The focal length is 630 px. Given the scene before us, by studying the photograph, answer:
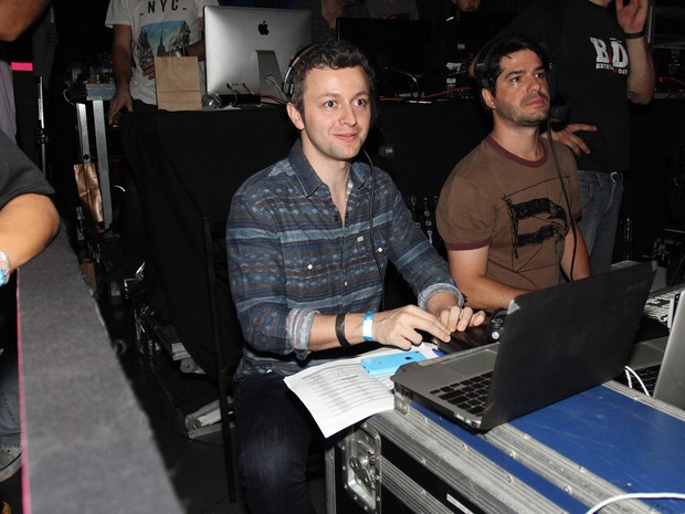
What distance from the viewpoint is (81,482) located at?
0.25m

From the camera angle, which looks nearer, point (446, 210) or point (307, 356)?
point (307, 356)

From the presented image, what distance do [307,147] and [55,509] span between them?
4.84 ft

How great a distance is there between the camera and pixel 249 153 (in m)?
2.36

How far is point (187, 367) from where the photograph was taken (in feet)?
8.25

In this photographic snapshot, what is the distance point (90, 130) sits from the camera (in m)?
4.98

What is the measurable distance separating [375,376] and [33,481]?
2.91 feet

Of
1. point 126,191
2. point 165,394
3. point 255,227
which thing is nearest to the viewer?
point 255,227

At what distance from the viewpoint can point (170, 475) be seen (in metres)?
0.27

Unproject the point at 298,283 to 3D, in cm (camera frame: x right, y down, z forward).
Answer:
(-11, 7, 158)

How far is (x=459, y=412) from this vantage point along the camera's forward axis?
0.86 metres

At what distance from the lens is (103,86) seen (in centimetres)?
341

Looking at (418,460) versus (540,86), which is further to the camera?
(540,86)

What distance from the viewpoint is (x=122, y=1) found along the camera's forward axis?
3275 millimetres

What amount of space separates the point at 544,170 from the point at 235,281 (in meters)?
1.10

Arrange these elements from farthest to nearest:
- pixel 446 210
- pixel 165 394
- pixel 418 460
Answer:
pixel 165 394 → pixel 446 210 → pixel 418 460

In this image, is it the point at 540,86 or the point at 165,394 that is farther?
the point at 165,394

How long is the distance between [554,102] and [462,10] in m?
1.58

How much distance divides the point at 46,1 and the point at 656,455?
5.16 ft

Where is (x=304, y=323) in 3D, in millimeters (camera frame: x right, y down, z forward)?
(-84, 146, 1396)

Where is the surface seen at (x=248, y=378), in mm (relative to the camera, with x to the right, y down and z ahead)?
(-237, 305, 1584)

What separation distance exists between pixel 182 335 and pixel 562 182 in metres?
1.40

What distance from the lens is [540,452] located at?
2.61 ft
